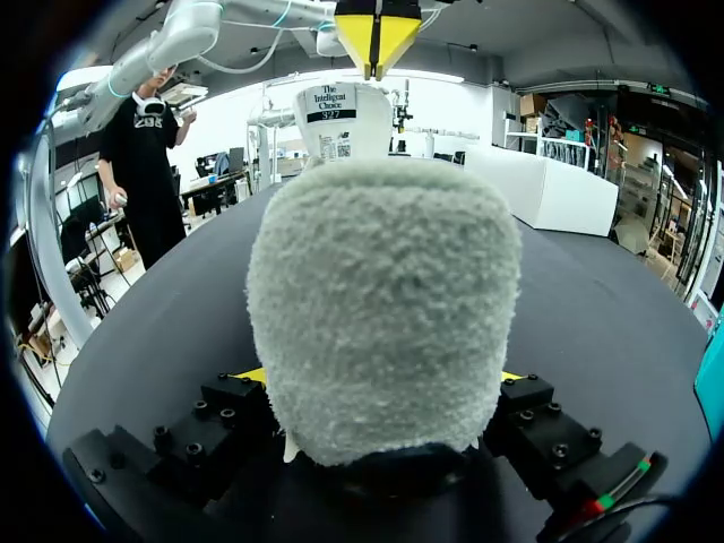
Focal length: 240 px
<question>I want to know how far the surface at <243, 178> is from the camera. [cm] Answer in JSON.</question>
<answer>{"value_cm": 182.3}</answer>
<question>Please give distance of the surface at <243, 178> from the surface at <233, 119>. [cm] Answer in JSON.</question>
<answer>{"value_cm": 293.1}</answer>
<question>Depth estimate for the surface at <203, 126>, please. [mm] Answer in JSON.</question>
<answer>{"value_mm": 2993}</answer>
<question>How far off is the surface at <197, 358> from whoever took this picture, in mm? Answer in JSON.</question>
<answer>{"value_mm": 131}</answer>
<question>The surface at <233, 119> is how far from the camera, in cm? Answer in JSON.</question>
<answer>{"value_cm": 315.8}</answer>
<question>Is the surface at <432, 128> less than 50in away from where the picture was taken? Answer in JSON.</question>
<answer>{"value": false}</answer>
